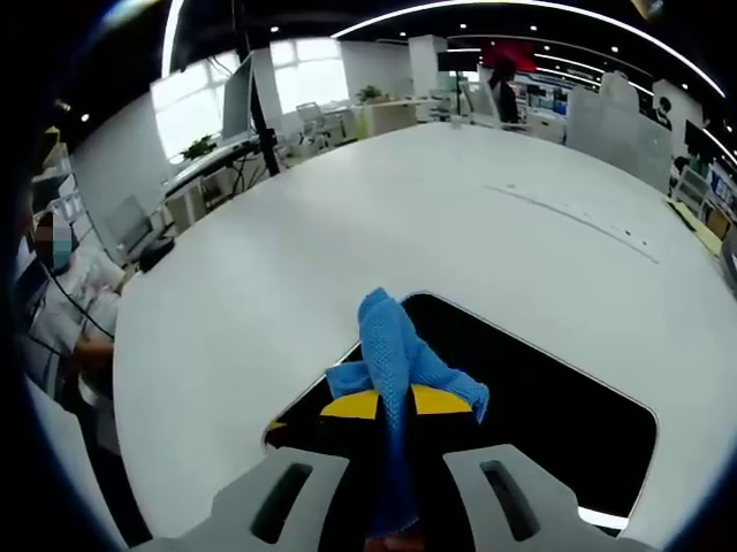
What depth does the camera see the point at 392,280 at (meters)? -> 0.20 m
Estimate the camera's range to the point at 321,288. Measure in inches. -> 8 in
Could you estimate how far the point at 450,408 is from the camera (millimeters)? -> 80 mm
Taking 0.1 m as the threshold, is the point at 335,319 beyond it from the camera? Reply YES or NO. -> YES
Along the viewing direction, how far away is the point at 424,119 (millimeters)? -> 4034 mm
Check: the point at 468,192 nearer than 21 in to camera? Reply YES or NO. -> YES
